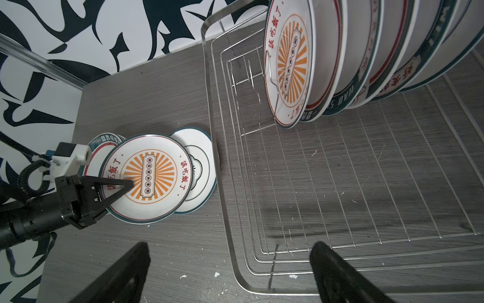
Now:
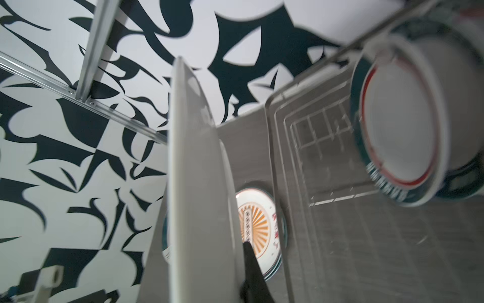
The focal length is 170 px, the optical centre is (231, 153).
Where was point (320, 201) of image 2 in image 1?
[250, 132]
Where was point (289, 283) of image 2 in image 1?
[221, 205]
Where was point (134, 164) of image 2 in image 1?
[17, 107]
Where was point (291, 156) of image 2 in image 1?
[226, 95]
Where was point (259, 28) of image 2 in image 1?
out of view
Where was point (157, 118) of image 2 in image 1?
[47, 40]
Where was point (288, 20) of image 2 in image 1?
out of view
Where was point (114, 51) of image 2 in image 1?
out of view
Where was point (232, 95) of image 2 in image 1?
[161, 22]
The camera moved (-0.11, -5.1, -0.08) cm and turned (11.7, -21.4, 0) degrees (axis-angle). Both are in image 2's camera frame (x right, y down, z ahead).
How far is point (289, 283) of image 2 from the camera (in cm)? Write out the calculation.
In image 1: (221, 205)
Lens distortion: small, but non-square pixels can throw off triangulation
Depth ≈ 29.3 cm
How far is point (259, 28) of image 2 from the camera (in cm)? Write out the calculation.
In image 1: out of view, so can't triangulate
Depth ≈ 36.2 cm
